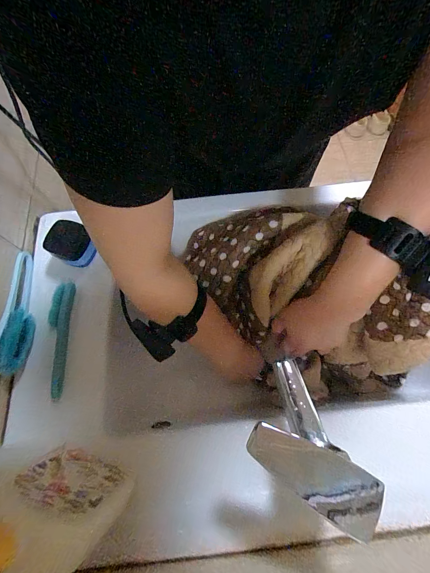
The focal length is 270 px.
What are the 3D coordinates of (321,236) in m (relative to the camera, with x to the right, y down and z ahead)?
(0.141, -0.067, 0.352)

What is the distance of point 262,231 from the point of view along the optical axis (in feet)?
1.318

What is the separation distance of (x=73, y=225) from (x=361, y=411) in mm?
554

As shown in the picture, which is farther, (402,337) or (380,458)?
(380,458)

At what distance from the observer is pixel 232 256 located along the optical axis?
1.344 feet

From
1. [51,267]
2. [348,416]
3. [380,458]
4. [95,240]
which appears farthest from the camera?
[51,267]

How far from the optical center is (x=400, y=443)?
15.15 inches

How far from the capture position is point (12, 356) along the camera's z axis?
1.268ft

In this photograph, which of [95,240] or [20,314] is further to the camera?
[20,314]

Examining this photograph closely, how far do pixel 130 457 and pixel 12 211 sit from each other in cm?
43.4

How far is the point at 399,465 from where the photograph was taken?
0.369 metres

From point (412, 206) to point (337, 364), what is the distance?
11.21 inches

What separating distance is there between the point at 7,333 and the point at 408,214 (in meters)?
0.527

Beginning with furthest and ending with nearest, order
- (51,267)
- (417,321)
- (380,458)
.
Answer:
(51,267) → (380,458) → (417,321)

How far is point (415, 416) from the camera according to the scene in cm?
39.6

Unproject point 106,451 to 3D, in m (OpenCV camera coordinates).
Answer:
(-0.146, 0.222, 0.368)

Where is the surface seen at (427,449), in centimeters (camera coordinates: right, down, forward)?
(28.7, 21.9, 36.7)

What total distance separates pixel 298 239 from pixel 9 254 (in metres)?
0.450

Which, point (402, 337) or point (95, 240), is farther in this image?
point (402, 337)

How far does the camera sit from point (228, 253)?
412 millimetres

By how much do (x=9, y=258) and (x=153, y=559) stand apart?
1.492ft

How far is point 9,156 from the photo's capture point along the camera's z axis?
455mm

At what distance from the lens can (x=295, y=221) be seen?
404 mm
